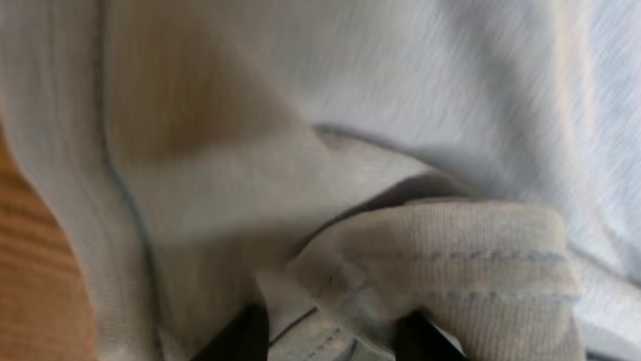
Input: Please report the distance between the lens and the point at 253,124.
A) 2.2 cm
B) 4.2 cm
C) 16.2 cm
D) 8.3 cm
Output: D)
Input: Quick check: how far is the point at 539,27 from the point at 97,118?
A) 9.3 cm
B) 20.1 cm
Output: A)
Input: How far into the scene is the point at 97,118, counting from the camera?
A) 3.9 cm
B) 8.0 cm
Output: B)
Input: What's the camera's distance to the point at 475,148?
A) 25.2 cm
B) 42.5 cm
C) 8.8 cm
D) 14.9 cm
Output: C)
